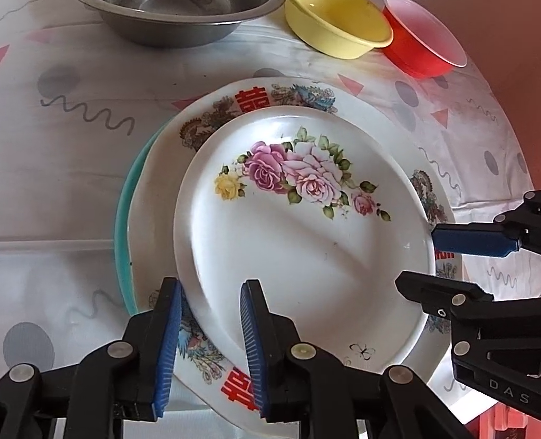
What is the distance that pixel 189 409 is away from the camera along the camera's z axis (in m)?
0.139

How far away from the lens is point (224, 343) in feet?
0.411

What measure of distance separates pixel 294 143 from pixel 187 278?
0.097m

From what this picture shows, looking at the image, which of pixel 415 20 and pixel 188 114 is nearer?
pixel 188 114

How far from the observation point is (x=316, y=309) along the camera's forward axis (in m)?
0.167

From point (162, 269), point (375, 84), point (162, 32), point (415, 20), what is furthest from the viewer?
point (415, 20)

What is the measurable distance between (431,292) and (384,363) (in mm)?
43

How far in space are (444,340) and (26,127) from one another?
0.288 meters

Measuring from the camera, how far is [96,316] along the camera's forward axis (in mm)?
140

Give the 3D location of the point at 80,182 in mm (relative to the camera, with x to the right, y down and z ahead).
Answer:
(-105, -20, 158)

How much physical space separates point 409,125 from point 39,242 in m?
0.303

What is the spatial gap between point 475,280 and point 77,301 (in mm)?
301

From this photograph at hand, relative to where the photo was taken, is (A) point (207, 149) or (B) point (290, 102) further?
(B) point (290, 102)

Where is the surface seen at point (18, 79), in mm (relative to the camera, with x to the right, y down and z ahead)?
(-172, -99, 160)

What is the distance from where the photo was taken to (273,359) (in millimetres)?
80

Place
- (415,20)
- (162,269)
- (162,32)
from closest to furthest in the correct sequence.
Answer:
(162,269) → (162,32) → (415,20)

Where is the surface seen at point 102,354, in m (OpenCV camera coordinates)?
(-0.042, 0.036, 0.071)

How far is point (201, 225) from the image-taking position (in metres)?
0.139

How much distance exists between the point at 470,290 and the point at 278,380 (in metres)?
0.104

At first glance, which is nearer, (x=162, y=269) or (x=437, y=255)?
(x=162, y=269)

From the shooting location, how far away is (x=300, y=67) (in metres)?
0.249

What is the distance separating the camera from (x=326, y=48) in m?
0.257

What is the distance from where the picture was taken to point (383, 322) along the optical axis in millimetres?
169
